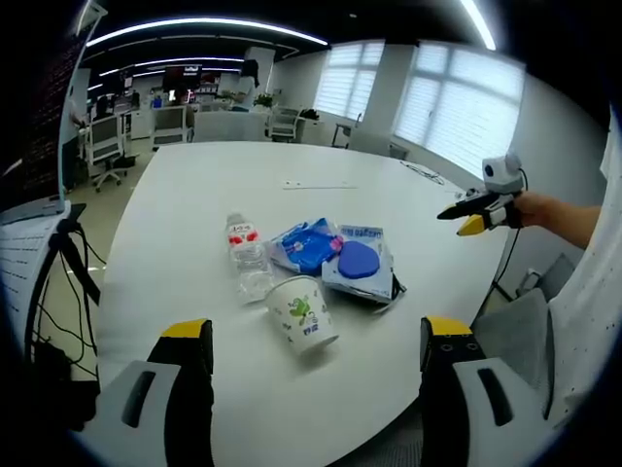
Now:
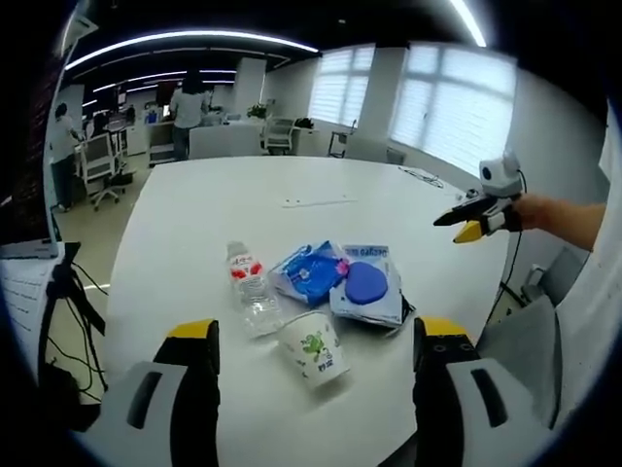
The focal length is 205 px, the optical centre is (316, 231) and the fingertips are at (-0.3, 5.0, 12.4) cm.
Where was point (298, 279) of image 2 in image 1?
[292, 250]
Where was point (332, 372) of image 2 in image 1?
[318, 337]
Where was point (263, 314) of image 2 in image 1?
[256, 278]
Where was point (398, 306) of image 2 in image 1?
[389, 283]
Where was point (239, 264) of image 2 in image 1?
[236, 231]
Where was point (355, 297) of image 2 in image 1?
[347, 271]
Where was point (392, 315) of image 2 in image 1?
[381, 290]
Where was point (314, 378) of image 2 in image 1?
[299, 343]
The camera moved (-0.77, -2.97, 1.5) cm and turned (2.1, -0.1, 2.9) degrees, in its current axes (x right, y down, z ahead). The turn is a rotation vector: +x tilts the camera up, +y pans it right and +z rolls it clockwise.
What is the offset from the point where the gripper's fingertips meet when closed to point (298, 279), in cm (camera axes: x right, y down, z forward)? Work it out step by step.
Same point in image 1: (292, 250)
Lens distortion: small
Without the rotation = (292, 250) rotated by (-2.1, 0.1, -2.9) degrees = (293, 259)
Shift in y = 259 - 279 = -20 px
Pixels from centre = 259 - 231 = 28 px
Depth = (focal length * move down - pixels from centre * move ahead) / shift = (205 * (-2.97) - 28 * 1.5) / (-20) = (-608.85 - 42) / (-20) = -650.85 / (-20) = 32.5 cm
Right of the camera = (x - centre x) * depth / focal length = (298 - 316) * 32.5 / 205 = -2.9 cm
Down from the camera = (y - centre y) * depth / focal length = (279 - 231) * 32.5 / 205 = 7.6 cm
Offset = (right, down, depth) - fingertips = (-2.9, 7.6, 32.5) - (-0.3, 5.0, 12.4) = (-2.6, 2.6, 20.1) cm
Would the fingertips close on that exact spot? no
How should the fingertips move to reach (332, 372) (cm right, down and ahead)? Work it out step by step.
Same point in image 1: (318, 337)
Lens distortion: too large to triangulate
Depth: about 17.6 cm
Right of the camera: about 1.7 cm
Down from the camera: about 14.5 cm
Offset = (right, down, depth) - fingertips = (1.7, 14.5, 17.6) - (-0.3, 5.0, 12.4) = (2.0, 9.5, 5.2) cm
Would the fingertips close on that exact spot? no
